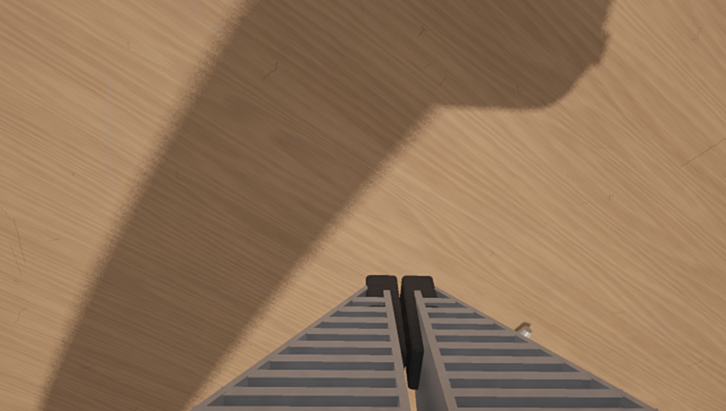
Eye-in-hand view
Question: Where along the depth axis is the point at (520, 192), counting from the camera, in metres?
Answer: 0.211

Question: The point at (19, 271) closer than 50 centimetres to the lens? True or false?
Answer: True

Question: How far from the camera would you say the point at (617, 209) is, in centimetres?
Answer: 21.6

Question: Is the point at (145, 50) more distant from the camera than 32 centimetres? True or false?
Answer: False

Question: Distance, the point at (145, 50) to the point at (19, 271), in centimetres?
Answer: 15.3

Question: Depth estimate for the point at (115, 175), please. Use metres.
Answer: 0.208

